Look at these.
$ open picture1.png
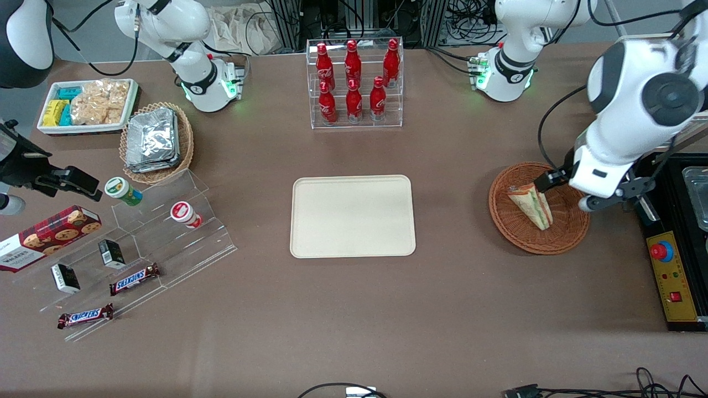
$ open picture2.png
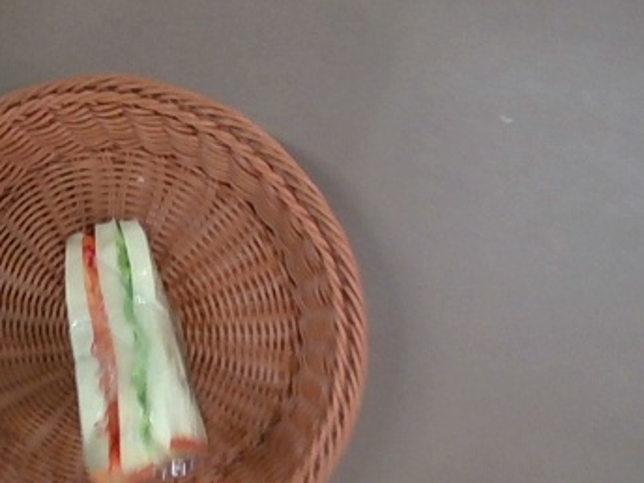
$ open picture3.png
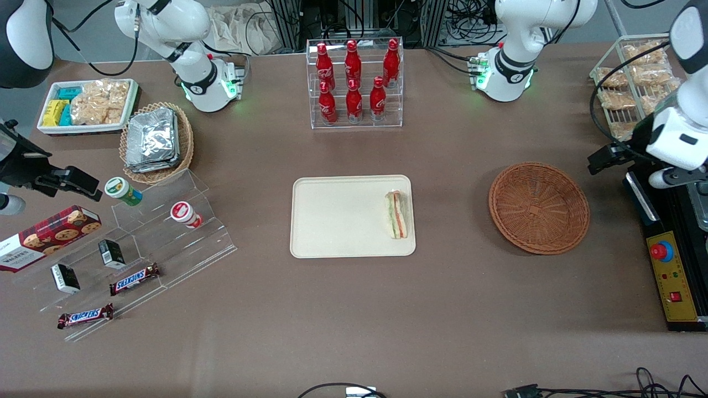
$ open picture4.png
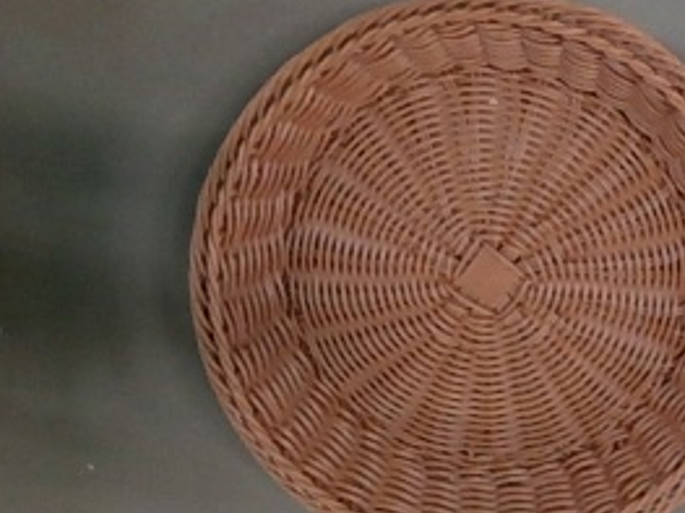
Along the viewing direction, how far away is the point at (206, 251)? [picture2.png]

42.8 centimeters

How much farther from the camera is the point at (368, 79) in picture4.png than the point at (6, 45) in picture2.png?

7.4 centimeters

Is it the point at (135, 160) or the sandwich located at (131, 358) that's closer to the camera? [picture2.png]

The sandwich located at (131, 358)

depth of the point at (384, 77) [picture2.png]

43.7 centimeters

